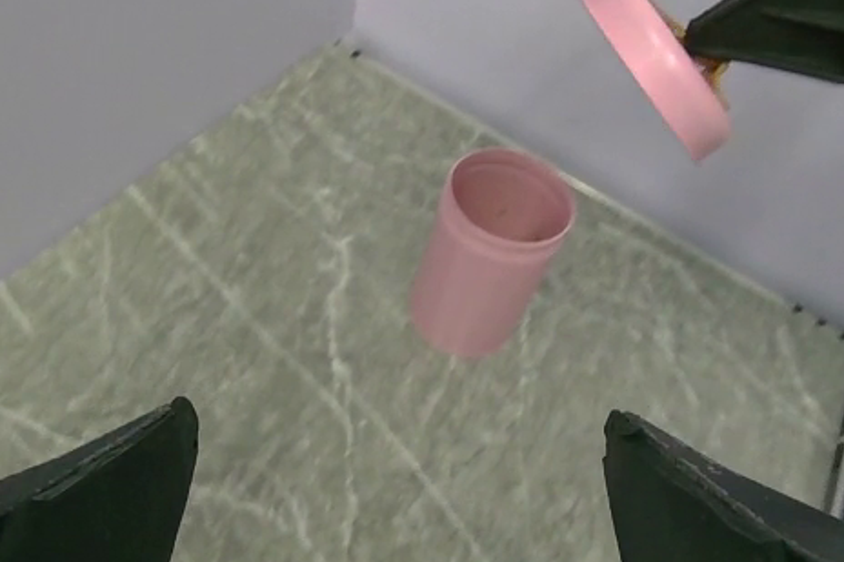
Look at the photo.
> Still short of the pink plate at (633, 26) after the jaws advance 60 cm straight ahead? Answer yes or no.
no
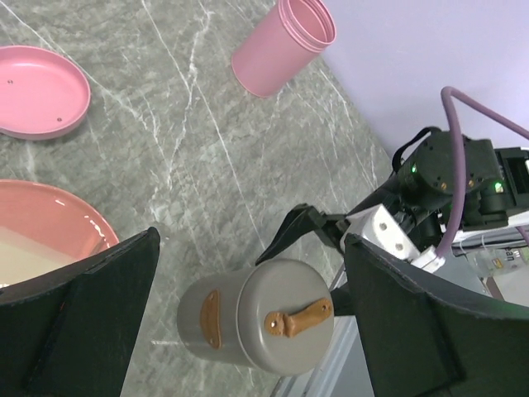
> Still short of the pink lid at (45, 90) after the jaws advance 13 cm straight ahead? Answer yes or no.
yes
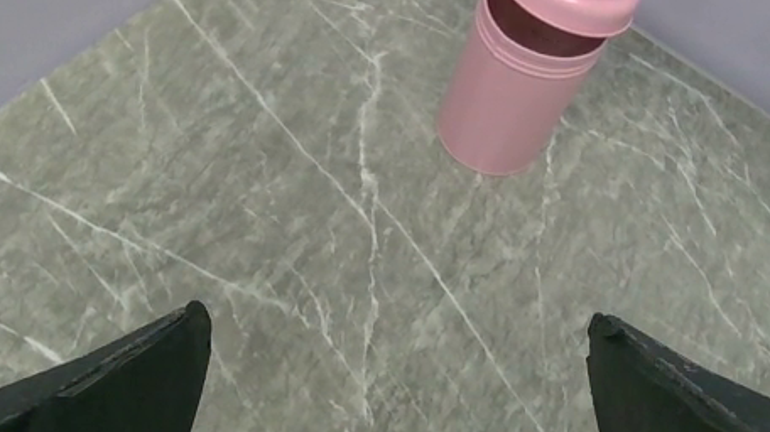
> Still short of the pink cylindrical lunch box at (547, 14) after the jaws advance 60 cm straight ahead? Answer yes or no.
no
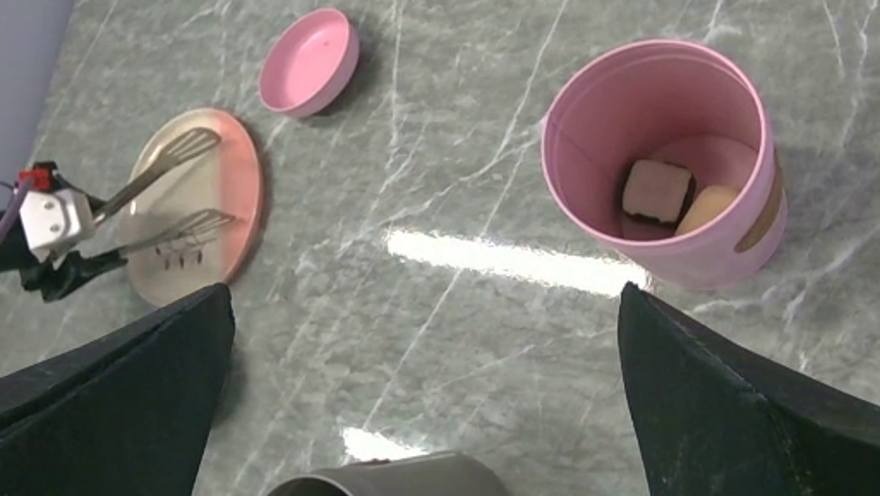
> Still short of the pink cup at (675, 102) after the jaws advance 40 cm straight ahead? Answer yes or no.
no
